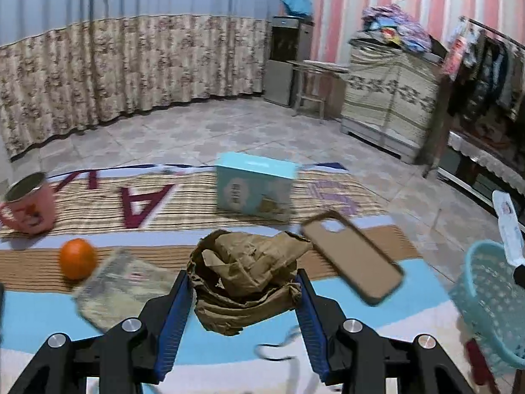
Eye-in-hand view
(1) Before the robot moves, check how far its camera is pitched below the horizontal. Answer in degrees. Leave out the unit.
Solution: 34
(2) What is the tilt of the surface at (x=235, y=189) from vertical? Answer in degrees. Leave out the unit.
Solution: 1
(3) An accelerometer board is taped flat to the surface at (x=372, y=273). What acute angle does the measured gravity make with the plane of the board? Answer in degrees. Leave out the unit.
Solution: 89
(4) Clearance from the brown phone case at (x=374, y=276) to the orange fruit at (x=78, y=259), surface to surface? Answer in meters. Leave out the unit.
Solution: 0.261
